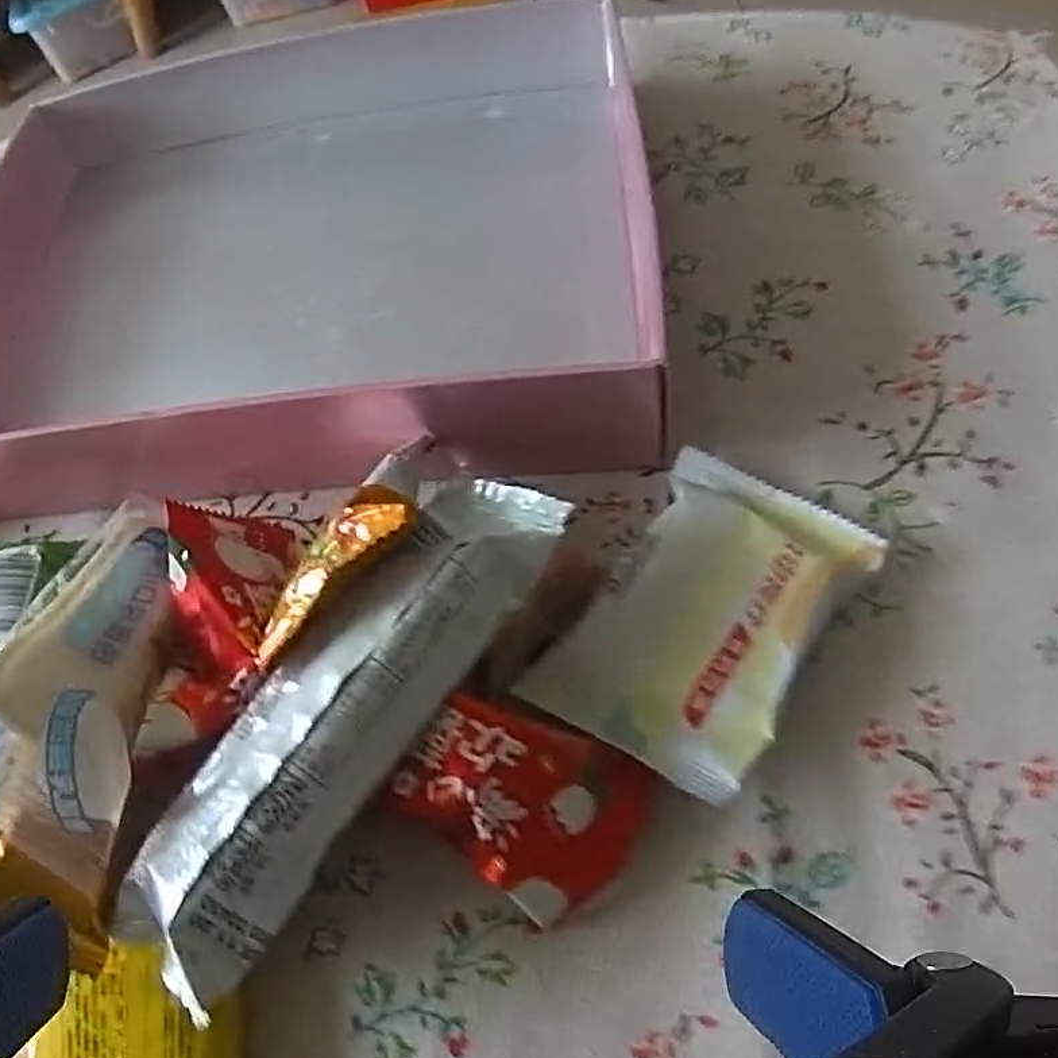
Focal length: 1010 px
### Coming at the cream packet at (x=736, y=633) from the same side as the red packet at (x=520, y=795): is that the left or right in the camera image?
Left.

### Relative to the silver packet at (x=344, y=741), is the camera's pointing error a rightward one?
Yes.

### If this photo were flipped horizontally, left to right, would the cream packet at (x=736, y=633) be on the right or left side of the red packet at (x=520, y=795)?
Left.

